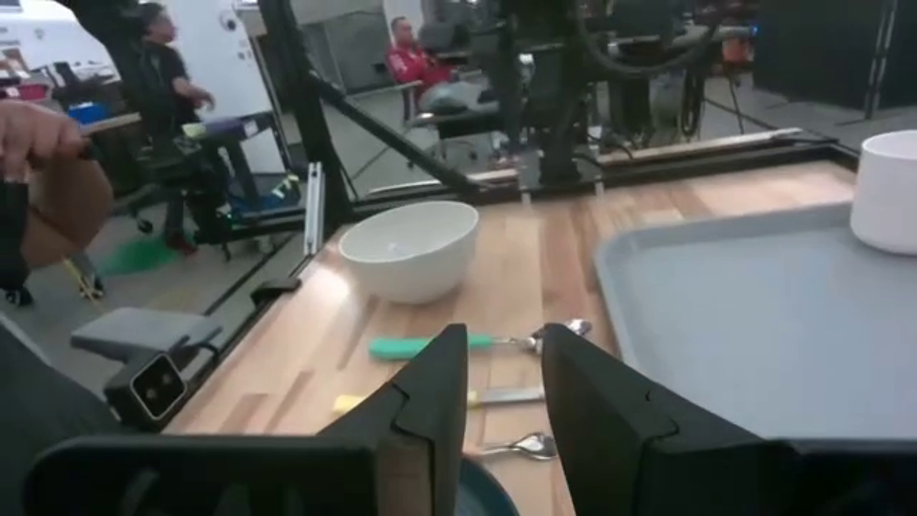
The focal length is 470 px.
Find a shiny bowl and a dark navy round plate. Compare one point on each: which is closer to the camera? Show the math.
Shiny bowl: at (419, 231), depth: about 55.6 cm
Dark navy round plate: at (485, 489), depth: about 25.0 cm
Comparison: 25.0 < 55.6
Answer: dark navy round plate
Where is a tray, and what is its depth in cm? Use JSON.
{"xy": [762, 308], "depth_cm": 37.9}
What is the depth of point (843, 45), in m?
3.284
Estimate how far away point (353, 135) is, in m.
0.731
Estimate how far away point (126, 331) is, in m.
0.652
